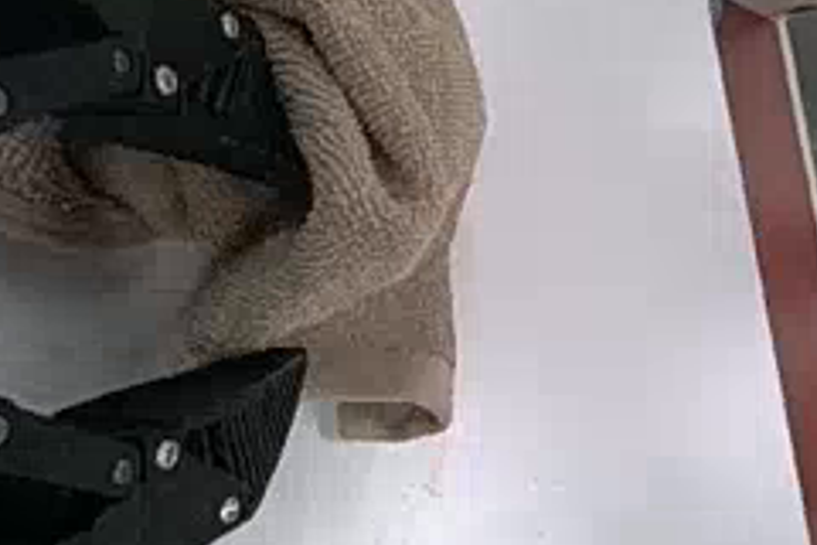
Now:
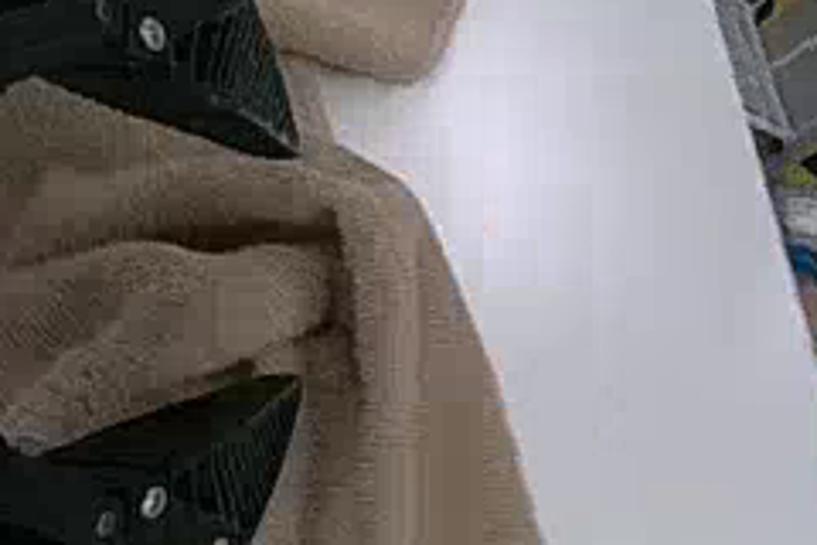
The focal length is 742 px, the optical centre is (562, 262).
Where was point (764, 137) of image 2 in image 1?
out of view
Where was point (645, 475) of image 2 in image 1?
[573, 244]
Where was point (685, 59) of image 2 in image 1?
out of view
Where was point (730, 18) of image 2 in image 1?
out of view
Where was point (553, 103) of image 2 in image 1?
out of view
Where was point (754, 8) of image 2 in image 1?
out of view
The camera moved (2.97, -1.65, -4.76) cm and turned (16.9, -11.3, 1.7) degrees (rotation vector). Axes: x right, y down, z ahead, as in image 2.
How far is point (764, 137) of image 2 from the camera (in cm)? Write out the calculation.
In image 1: out of view, so can't triangulate
Depth ≈ 238.3 cm
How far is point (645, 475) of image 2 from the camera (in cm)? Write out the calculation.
In image 1: (573, 244)
Lens distortion: small
Without the rotation = (573, 244) rotated by (-16.9, 11.3, -1.7) degrees = (729, 468)
Shift in x = 729 - 645 = 84 px
Pixels from centre = 729 - 562 = 167 px
Depth = (focal length · move right - pixels from centre · move ahead) / shift = (742 · 2.97 - 167 · (-4.76)) / 84 = (2203.74 - (-794.92)) / 84 = 2998.66 / 84 = 35.7 cm
